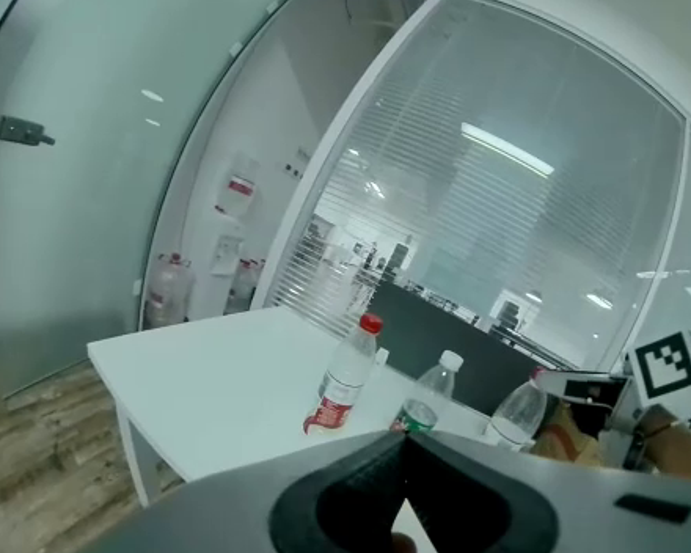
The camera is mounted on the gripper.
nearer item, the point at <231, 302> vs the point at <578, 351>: point at <578, 351>
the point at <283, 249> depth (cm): 87.0
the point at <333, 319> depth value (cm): 82.1
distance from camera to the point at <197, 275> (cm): 175.7
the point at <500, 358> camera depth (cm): 58.9
